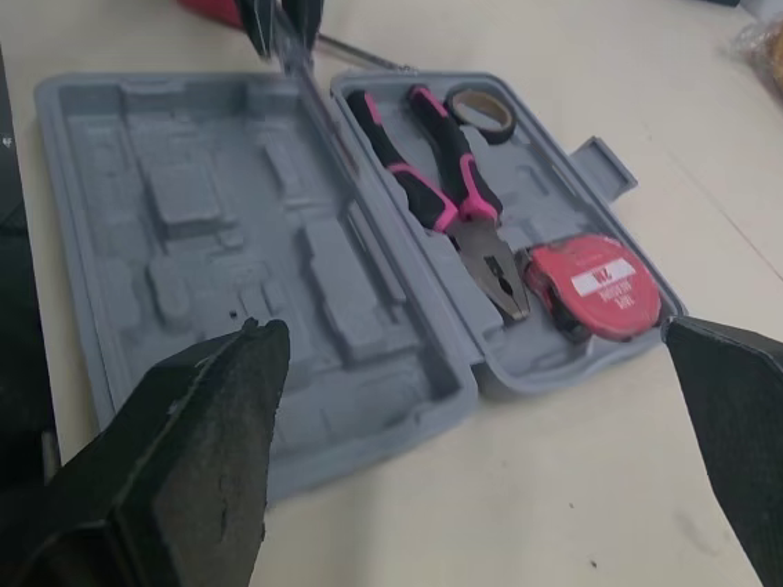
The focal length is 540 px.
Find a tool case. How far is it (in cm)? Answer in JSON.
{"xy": [218, 206], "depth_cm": 22.2}
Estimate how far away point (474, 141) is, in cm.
30.0
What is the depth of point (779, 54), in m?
0.559
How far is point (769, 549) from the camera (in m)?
0.070
